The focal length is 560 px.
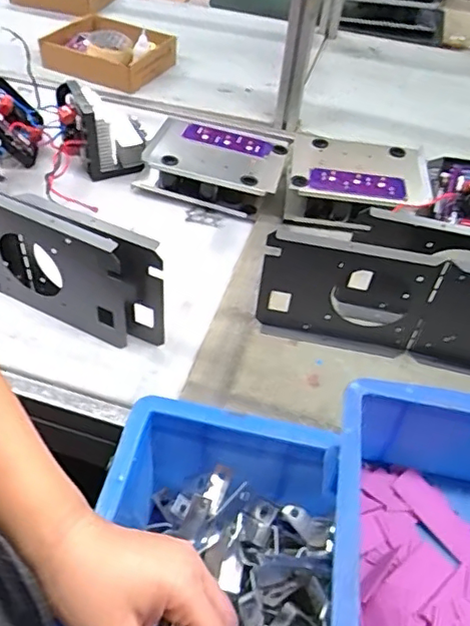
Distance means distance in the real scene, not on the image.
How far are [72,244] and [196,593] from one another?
37.0 centimetres

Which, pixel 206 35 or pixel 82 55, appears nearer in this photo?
pixel 82 55

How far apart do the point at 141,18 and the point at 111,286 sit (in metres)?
1.048

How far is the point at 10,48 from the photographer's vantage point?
44.05 inches

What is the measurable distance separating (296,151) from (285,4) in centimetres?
76.3

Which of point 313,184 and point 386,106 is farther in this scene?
point 386,106

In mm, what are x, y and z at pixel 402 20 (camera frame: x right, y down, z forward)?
(410, -717, 1358)

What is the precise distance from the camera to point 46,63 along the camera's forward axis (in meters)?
1.096

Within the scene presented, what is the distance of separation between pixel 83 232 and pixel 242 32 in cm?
95.0

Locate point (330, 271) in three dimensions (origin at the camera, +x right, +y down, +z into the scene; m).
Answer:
(0.105, -0.045, 0.620)

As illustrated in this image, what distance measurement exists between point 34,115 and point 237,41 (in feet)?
1.939

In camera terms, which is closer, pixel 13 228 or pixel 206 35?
pixel 13 228

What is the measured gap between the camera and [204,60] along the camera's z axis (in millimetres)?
1193

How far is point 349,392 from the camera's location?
365 millimetres

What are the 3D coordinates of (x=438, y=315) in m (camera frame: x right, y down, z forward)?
(0.231, 0.002, 0.644)

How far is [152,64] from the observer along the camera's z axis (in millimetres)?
1102

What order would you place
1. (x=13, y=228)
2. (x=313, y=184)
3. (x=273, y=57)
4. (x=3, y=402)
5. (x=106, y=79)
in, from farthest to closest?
(x=273, y=57) > (x=106, y=79) > (x=313, y=184) > (x=13, y=228) > (x=3, y=402)

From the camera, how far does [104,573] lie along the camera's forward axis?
0.299 m

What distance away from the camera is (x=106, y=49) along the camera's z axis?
1067 mm

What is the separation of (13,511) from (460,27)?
1.995 meters

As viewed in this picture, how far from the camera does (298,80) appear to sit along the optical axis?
37.18 inches

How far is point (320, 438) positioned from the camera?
42.4cm

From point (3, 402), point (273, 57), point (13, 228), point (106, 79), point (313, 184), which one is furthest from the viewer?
point (273, 57)
